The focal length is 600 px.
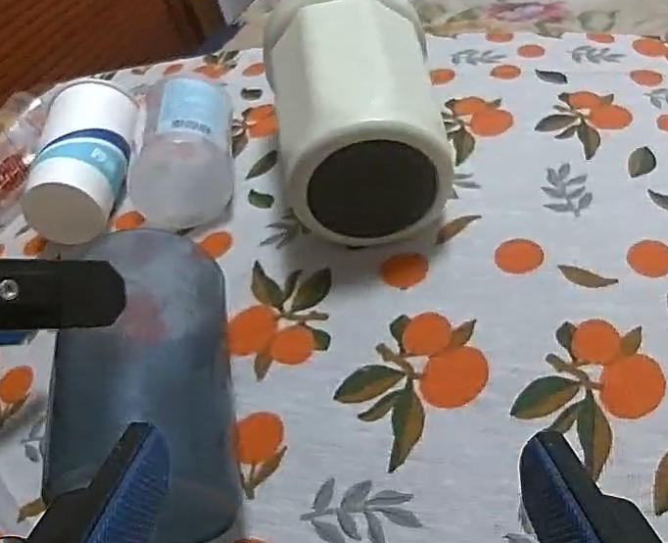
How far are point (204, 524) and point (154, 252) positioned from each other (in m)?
0.10

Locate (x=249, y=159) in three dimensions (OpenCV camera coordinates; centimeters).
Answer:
(-5.1, -6.7, 35.3)

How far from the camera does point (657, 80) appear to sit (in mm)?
314

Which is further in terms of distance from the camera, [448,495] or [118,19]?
[118,19]

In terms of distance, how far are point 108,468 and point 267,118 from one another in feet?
1.03

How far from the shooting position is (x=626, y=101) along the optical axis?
0.31 m

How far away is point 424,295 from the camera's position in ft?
0.80

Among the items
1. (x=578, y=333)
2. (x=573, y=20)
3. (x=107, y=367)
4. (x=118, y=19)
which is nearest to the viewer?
(x=107, y=367)

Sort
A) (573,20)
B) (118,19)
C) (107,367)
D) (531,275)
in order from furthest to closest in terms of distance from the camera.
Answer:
(118,19) → (573,20) → (531,275) → (107,367)

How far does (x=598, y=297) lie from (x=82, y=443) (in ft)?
0.63

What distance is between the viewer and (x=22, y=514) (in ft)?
0.69

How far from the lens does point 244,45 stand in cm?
114.2

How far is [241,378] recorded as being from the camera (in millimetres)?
237

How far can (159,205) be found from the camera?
304 millimetres

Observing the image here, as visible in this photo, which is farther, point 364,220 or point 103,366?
point 364,220

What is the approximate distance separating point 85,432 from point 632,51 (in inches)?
14.89

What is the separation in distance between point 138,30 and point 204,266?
3.974ft

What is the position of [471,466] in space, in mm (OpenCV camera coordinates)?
(45, 64, 187)

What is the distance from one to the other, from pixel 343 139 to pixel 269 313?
8.3 centimetres

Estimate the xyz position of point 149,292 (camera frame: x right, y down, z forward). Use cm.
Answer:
(-6.2, 0.7, 19.7)

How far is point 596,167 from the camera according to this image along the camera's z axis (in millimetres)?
274

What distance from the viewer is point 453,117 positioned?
0.33 m

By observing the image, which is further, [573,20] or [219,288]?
[573,20]
